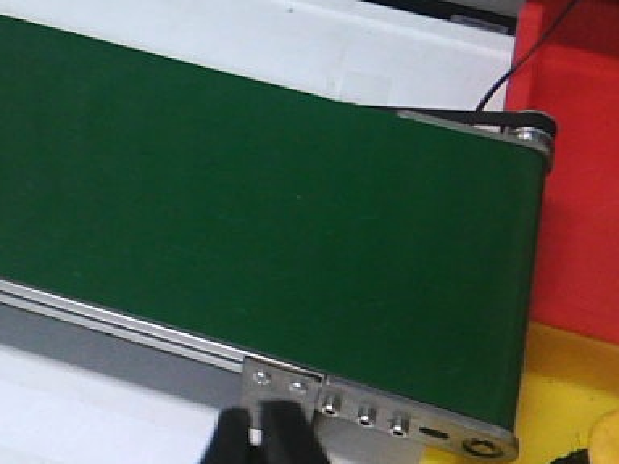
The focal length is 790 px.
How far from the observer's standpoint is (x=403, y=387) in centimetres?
32.2

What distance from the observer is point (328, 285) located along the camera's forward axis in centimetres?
34.5

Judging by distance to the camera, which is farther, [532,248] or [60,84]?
[60,84]

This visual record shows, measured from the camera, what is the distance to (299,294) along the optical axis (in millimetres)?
342

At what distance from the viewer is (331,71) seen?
20.30 inches

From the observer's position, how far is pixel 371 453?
1.241ft

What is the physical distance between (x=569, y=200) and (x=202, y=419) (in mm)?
248

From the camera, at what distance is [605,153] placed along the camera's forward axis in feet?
1.630

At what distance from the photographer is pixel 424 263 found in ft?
1.172

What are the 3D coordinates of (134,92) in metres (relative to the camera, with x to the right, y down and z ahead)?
(-0.088, -0.070, 0.396)

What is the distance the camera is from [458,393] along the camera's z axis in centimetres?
32.3

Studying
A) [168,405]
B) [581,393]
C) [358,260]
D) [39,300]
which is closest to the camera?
[39,300]

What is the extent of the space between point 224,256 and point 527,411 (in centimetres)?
17.1

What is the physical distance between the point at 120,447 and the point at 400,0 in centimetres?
35.8

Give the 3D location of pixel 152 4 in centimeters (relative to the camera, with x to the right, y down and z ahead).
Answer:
(-10.6, -15.4, 53.4)

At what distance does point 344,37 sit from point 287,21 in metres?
0.040

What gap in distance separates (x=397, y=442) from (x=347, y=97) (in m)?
0.223

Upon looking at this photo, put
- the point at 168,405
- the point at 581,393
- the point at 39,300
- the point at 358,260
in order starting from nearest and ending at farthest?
the point at 39,300 < the point at 358,260 < the point at 168,405 < the point at 581,393

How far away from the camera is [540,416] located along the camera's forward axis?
39.7 cm

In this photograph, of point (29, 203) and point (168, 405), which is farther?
point (168, 405)

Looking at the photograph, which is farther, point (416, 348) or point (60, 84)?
point (60, 84)

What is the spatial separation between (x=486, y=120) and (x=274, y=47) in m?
0.168

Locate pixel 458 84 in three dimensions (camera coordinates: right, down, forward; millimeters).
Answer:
(95, -94, 521)
